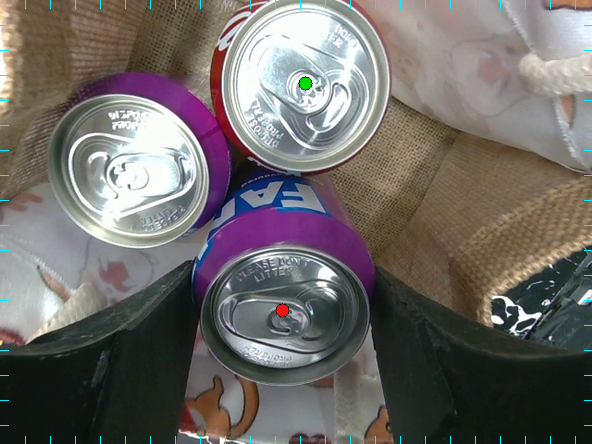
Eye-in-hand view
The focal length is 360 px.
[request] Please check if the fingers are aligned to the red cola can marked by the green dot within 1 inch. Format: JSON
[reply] {"estimate": false}
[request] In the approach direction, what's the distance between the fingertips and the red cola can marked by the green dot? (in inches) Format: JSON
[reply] {"estimate_in": 1.0}
